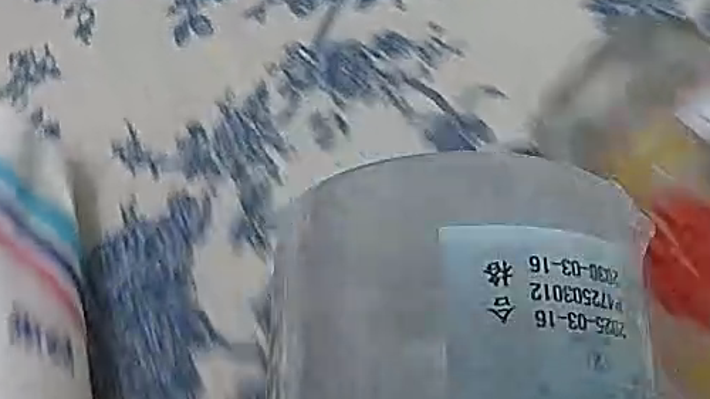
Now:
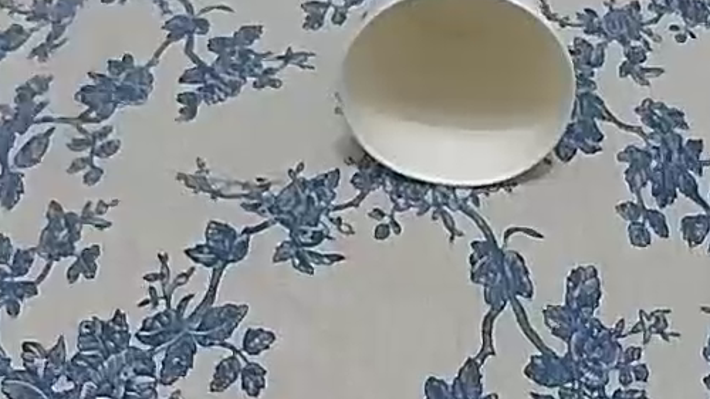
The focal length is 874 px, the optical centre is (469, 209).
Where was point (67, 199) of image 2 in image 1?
out of view
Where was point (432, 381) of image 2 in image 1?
out of view
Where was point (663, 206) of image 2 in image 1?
out of view
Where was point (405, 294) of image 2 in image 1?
out of view
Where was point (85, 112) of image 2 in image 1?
out of view
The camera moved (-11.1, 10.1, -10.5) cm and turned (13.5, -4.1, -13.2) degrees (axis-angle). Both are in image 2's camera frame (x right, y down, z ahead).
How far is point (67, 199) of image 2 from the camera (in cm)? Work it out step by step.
In image 1: out of view, so can't triangulate
Depth ≈ 26.0 cm
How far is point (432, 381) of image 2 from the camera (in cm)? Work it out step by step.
In image 1: out of view, so can't triangulate
Depth ≈ 23.2 cm
